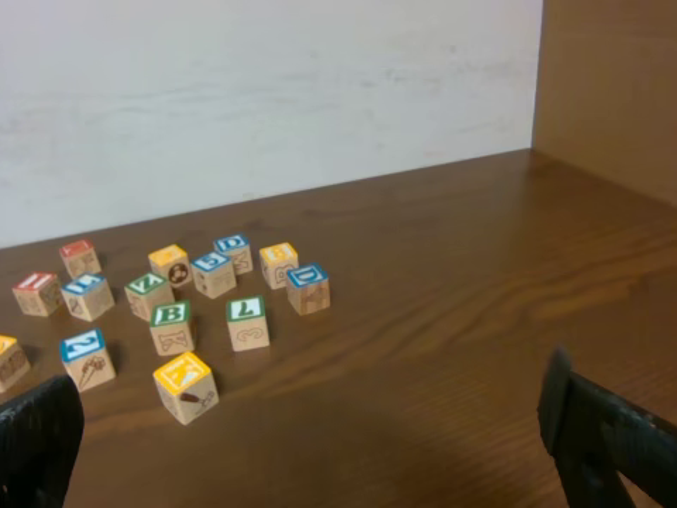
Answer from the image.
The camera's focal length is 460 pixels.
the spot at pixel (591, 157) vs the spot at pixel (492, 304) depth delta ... 25.0 cm.
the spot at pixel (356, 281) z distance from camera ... 44.4 cm.
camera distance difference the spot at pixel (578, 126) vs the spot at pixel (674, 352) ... 31.7 cm.
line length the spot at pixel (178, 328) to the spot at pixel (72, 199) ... 30.6 cm.
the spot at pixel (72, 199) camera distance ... 54.1 cm.
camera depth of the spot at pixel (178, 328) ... 34.9 cm.
